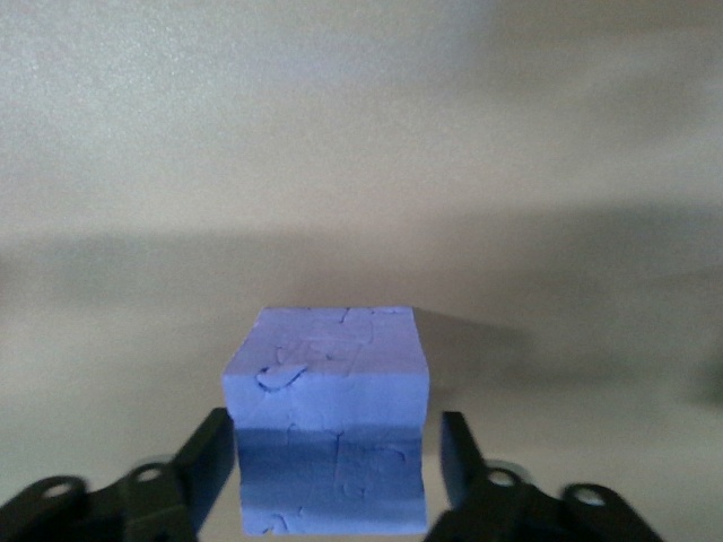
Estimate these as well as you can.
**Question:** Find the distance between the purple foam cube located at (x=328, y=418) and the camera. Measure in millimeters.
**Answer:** about 128 millimeters

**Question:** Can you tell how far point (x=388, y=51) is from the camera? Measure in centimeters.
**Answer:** about 15.4 centimeters

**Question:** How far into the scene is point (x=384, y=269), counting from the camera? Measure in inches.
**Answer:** about 6.9 inches

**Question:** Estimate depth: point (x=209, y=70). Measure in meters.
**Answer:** about 0.157 meters

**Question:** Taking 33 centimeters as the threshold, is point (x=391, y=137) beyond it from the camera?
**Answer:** nope

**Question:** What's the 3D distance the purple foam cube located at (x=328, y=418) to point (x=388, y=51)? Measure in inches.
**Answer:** about 4.9 inches

